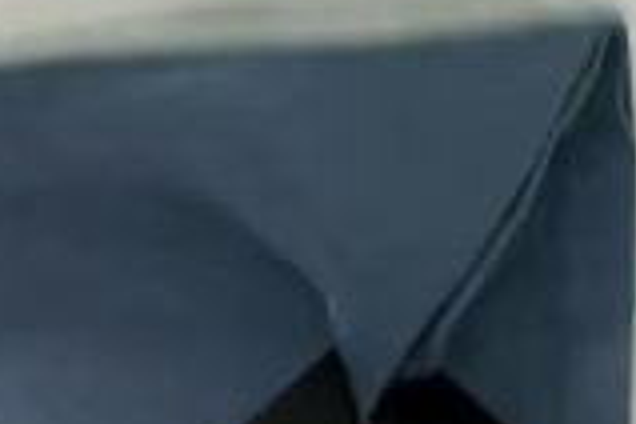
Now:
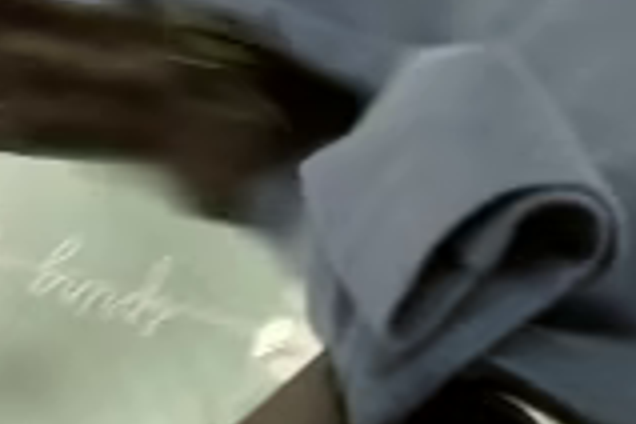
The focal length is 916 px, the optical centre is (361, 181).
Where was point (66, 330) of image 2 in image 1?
out of view
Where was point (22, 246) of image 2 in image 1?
out of view
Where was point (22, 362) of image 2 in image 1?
out of view
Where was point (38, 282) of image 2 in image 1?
out of view
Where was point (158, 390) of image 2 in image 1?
out of view
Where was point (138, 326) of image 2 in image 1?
out of view
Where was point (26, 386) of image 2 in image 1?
out of view
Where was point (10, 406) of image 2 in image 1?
out of view
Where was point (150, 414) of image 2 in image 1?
out of view
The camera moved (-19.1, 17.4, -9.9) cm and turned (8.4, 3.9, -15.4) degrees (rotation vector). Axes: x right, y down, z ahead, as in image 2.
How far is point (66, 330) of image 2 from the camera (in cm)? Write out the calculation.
Same point in image 1: out of view, so can't triangulate
Estimated depth ~ 56.8 cm
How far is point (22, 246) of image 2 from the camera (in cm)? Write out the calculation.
Same point in image 1: out of view, so can't triangulate
Estimated depth ~ 58.0 cm
